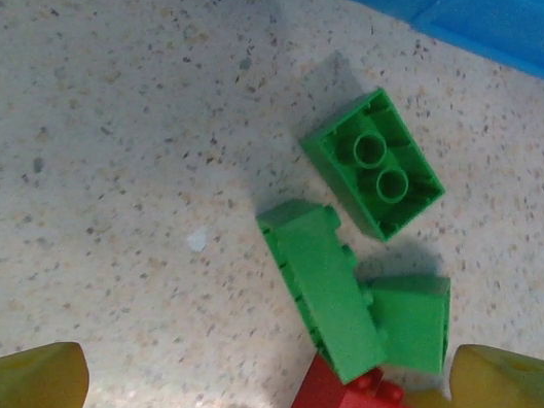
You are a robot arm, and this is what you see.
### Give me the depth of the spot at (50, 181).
roughly 14 centimeters

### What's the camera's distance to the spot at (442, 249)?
roughly 18 centimeters

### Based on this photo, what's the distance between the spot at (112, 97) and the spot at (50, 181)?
roughly 4 centimeters

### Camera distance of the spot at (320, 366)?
roughly 17 centimeters

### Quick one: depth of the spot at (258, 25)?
roughly 16 centimeters

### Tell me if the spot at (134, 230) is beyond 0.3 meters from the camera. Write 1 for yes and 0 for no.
0

